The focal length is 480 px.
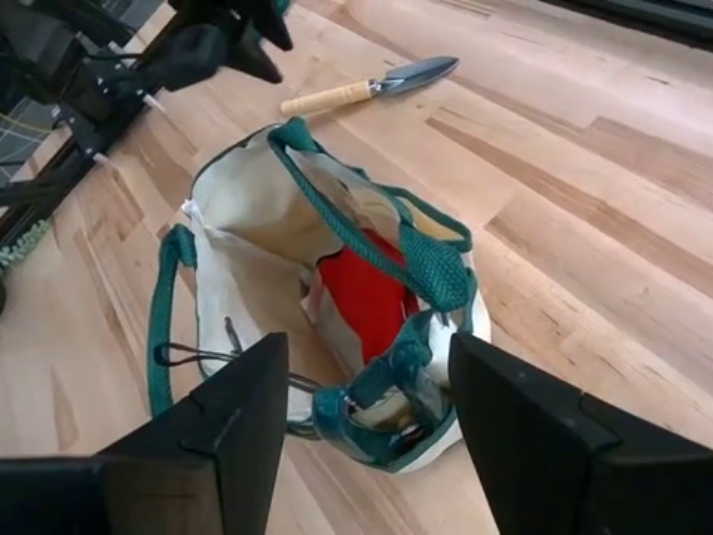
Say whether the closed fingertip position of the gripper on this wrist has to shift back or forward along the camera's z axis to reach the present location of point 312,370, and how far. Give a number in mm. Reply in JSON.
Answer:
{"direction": "forward", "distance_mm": 239}

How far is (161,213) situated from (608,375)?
477 mm

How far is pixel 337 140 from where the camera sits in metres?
0.465

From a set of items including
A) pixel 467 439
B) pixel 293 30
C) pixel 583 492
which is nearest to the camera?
pixel 583 492

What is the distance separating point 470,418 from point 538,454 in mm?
23

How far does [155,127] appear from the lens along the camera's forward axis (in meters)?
0.634

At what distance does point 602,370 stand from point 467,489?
0.109 metres

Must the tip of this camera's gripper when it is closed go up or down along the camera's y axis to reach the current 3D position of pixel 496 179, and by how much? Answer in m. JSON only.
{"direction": "up", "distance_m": 0.086}

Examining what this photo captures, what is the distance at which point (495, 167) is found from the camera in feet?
1.238

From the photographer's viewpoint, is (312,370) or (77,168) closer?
(312,370)

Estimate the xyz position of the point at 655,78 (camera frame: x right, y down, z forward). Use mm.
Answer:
(209, -133, 346)

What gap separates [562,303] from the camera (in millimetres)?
317

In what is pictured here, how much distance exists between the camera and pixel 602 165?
340 mm

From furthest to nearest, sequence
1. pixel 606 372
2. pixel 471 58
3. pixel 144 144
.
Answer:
1. pixel 144 144
2. pixel 471 58
3. pixel 606 372

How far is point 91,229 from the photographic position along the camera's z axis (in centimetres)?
61.4

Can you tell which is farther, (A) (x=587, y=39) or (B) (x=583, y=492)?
(A) (x=587, y=39)

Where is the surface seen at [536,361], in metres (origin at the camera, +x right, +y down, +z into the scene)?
(0.114, 0.060, 0.310)

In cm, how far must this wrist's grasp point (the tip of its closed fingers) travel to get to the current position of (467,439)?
2.6

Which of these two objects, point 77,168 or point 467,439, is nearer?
point 467,439

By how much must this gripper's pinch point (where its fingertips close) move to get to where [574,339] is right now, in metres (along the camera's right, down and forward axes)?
(0.129, 0.026, 0.196)

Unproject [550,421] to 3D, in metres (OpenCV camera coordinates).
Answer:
(0.027, 0.021, 0.068)

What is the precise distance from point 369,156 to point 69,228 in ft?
1.494

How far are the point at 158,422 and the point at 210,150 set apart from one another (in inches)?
21.08

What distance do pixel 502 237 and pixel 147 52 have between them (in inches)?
23.76

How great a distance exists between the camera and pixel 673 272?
0.967 feet

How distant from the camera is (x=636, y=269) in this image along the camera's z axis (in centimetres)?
30.5

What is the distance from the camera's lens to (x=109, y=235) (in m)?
0.588
